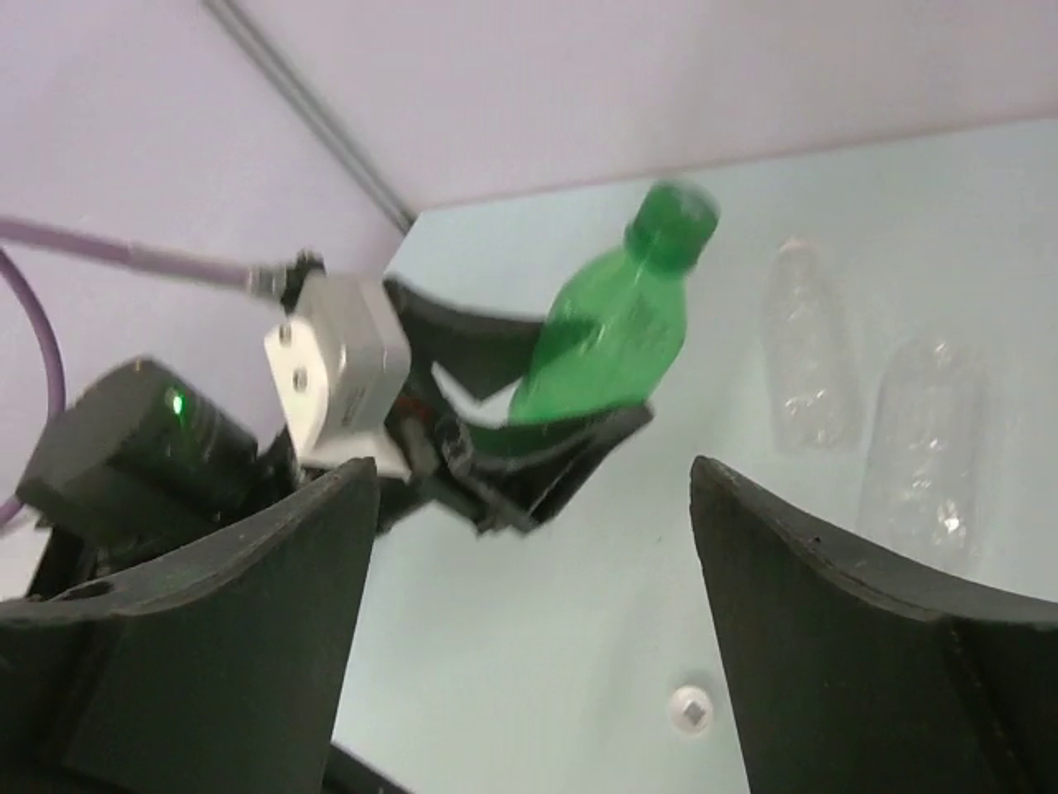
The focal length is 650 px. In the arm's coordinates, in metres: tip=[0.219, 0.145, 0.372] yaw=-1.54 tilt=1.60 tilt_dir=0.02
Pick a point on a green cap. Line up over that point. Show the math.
Green cap: at (678, 219)
Going straight down, the gripper lands at: (826, 767)
Error right in the picture ≈ 0.040 m (measured in the arm's xy plane; from this camera angle, the point appears left of the landing spot)
Error up in the picture ≈ 0.126 m
Picture right, in the arm's axes = (cos(yaw), sin(yaw)) = (cos(-1.54), sin(-1.54)) = (0.031, -1.000)
Picture up, in the arm's axes = (-sin(yaw), cos(yaw)) = (1.000, 0.031)
Move = error right × picture right + error up × picture up = 0.040 × (0.031, -1.000) + 0.126 × (1.000, 0.031) = (0.127, -0.036) m
Target = tip + move = (0.219, 0.145) + (0.127, -0.036) = (0.346, 0.109) m
Distance to move = √(0.127² + (-0.036)²) = 0.132 m
Lined up before the move (within 0.02 m)? 0.132 ≥ 0.02, so no
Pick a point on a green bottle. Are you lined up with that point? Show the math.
Green bottle: at (615, 330)
Going straight down, the gripper lands at: (826, 767)
Error right in the picture ≈ 0.000 m
Error up in the picture ≈ 0.109 m
Picture right, in the arm's axes = (cos(yaw), sin(yaw)) = (cos(-1.54), sin(-1.54)) = (0.031, -1.000)
Picture up, in the arm's axes = (-sin(yaw), cos(yaw)) = (1.000, 0.031)
Move = error right × picture right + error up × picture up = 0.000 × (0.031, -1.000) + 0.109 × (1.000, 0.031) = (0.109, 0.003) m
Target = tip + move = (0.219, 0.145) + (0.109, 0.003) = (0.328, 0.148) m
Distance to move = √(0.109² + 0.003²) = 0.109 m
Lined up (within 0.02 m)? 0.109 ≥ 0.02, so no
